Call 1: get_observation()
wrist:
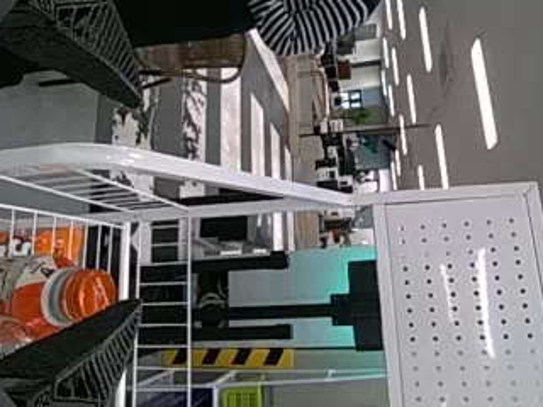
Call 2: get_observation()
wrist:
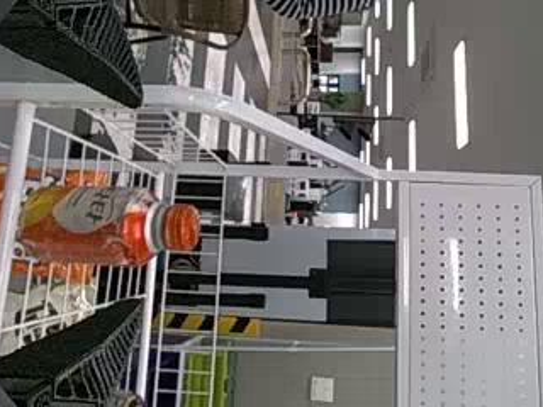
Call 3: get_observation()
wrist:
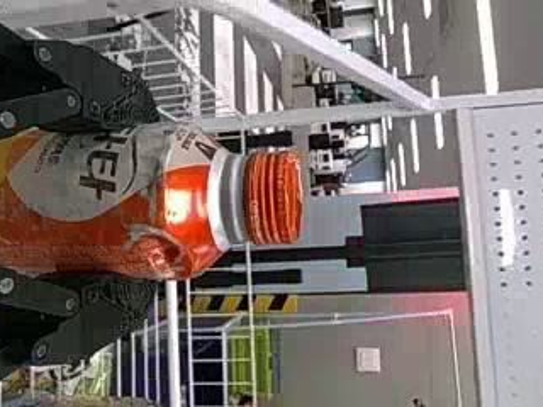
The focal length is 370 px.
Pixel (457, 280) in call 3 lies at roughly 1.32 m from the camera.
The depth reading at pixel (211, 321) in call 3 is 2.08 m.
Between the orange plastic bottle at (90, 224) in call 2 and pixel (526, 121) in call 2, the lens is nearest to the orange plastic bottle at (90, 224) in call 2.
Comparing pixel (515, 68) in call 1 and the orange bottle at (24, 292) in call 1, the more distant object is pixel (515, 68) in call 1.
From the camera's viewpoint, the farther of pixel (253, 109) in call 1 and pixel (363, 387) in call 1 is pixel (253, 109) in call 1.
